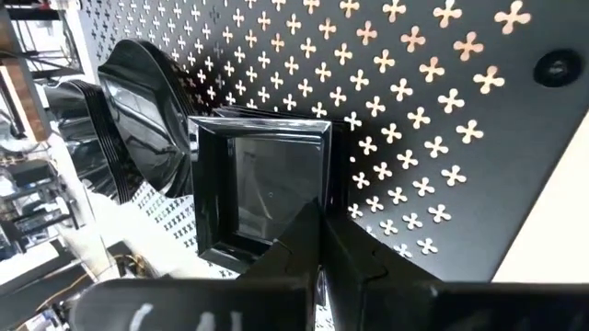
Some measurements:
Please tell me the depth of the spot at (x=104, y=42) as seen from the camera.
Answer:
222 mm
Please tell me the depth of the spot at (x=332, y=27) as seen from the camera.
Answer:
107 mm
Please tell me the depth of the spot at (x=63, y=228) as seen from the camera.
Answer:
3845 mm
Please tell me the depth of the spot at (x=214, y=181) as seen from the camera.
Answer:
132 mm
